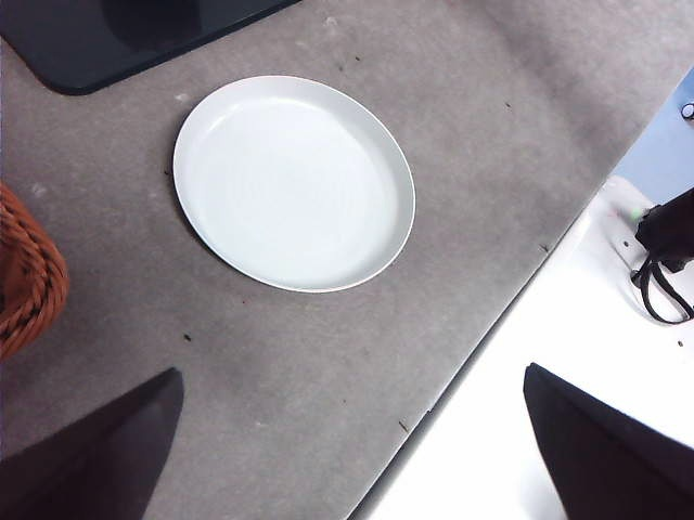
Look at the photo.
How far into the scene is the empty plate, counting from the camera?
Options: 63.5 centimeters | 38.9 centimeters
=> 38.9 centimeters
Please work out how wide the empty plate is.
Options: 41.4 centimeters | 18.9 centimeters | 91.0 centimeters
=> 18.9 centimeters
